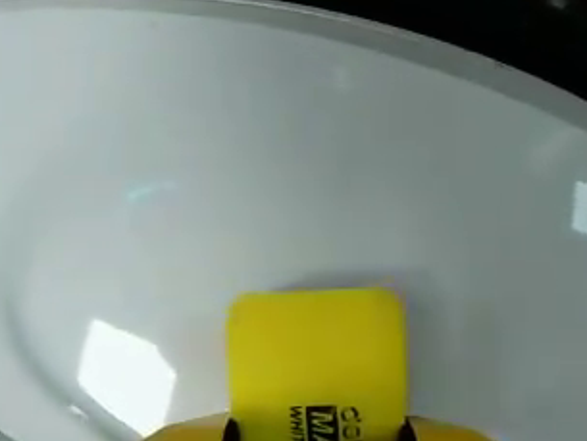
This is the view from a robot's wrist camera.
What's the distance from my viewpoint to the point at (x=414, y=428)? Estimated at 9.4 centimeters.
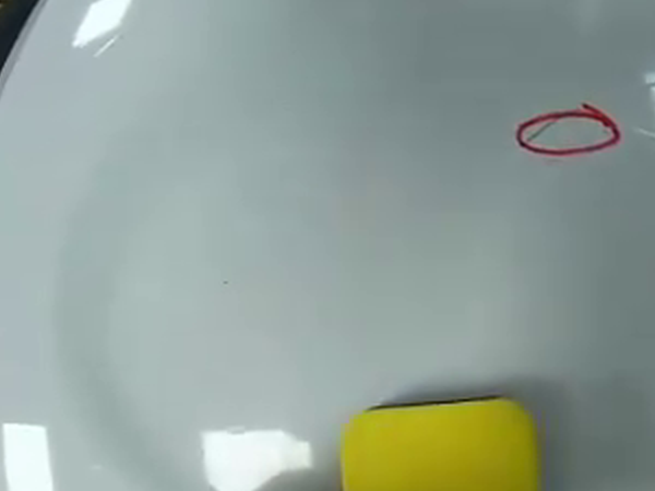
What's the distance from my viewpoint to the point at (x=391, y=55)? Estimated at 17.3 centimeters.
